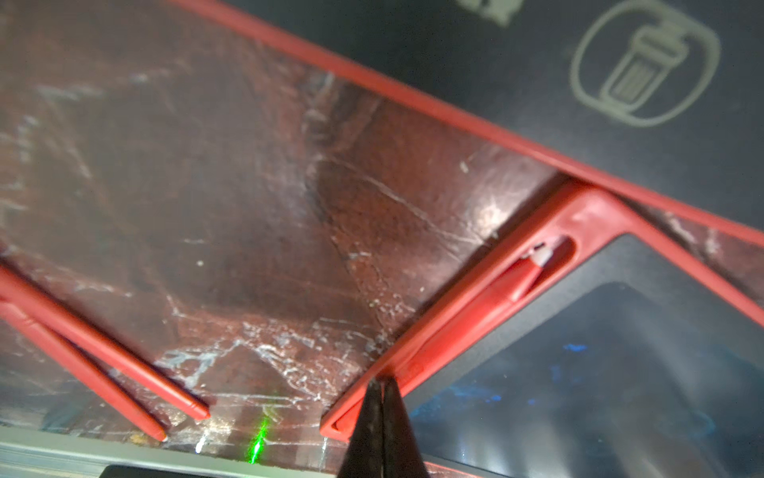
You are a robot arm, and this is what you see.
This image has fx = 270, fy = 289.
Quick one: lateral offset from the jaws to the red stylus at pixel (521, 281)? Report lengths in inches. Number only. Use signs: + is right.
1.3
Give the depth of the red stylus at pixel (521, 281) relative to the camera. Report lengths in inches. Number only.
2.5
